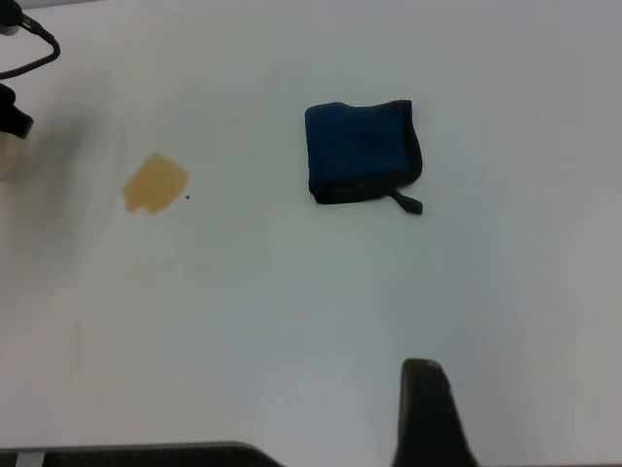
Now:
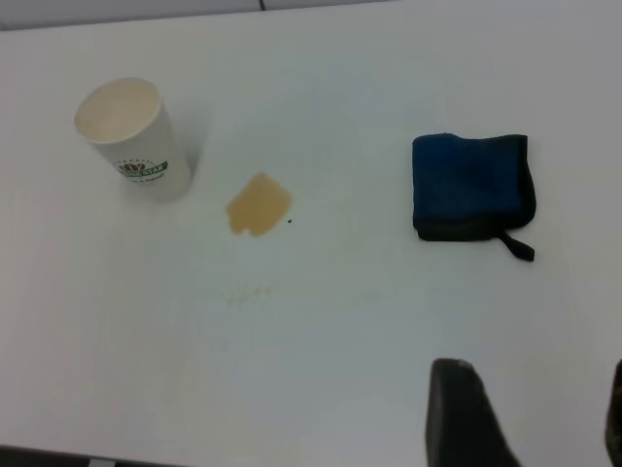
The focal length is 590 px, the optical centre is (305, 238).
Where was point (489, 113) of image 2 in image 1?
[375, 82]
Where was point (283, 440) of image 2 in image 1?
[191, 407]
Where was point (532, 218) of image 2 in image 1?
[419, 175]
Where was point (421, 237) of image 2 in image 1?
[318, 201]
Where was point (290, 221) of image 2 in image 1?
[188, 197]
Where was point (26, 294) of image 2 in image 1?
out of view
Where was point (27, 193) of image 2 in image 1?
out of view
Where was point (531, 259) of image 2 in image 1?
[419, 212]
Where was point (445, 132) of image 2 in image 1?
[336, 101]
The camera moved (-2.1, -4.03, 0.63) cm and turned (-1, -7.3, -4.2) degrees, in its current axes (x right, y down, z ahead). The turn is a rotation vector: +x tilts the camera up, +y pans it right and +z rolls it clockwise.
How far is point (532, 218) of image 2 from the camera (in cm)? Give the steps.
Match in image 1: (419, 175)
Lens distortion: small
Corrected for the turn = (419, 175) rotated by (1, 7.3, 4.2) degrees = (505, 174)
Disparity in y = 174 - 218 = -44 px
Pixels from centre = 174 - 238 = -64 px
Depth = (focal length · move down - pixels from centre · move ahead) / disparity = (590 · (-4.03) - (-64) · 0.63) / (-44) = (-2377.7 - (-40.32)) / (-44) = -2337.38 / (-44) = 53.1 cm
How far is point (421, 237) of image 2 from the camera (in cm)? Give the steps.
Match in image 1: (318, 201)
Lens distortion: small
Corrected for the turn = (318, 201) rotated by (1, 7.3, 4.2) degrees = (397, 194)
Disparity in y = 194 - 237 = -43 px
Pixels from centre = 194 - 238 = -44 px
Depth = (focal length · move down - pixels from centre · move ahead) / disparity = (590 · (-4.03) - (-44) · 0.63) / (-43) = (-2377.7 - (-27.72)) / (-43) = -2349.98 / (-43) = 54.7 cm
